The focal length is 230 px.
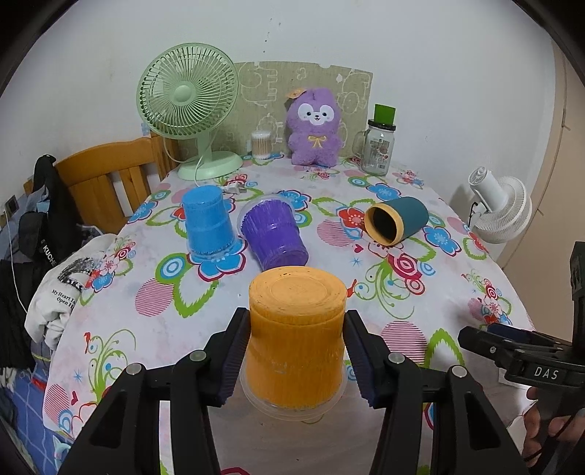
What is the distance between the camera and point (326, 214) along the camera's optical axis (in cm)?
37.1

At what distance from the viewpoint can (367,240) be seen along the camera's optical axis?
32.4 centimetres

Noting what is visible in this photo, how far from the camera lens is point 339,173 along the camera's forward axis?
1.694 ft

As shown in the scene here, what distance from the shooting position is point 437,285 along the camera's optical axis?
0.854 feet

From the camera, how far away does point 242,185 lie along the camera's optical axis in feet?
1.469

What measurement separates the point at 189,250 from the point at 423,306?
1.045 feet

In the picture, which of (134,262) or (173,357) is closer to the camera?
(173,357)

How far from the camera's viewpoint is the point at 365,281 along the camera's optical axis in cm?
26.5

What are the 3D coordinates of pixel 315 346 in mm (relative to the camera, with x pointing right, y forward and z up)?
(10, 105, -46)

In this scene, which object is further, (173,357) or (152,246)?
(152,246)

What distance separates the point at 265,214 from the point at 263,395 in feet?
0.609

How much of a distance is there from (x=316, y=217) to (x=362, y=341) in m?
0.292

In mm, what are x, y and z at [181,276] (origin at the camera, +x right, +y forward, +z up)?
(-143, 259, -28)

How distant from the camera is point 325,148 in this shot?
51.0cm

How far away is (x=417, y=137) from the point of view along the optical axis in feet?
1.907

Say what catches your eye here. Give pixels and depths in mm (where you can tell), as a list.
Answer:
- flowered tablecloth (165, 311): 220 mm
- wooden chair (106, 175)
- purple plush toy (314, 128): 485 mm
- white fan (501, 208)
- green cap (384, 114): 426 mm
- green desk fan (188, 106): 328 mm

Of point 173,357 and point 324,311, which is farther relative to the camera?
point 173,357

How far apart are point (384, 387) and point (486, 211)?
0.846 metres
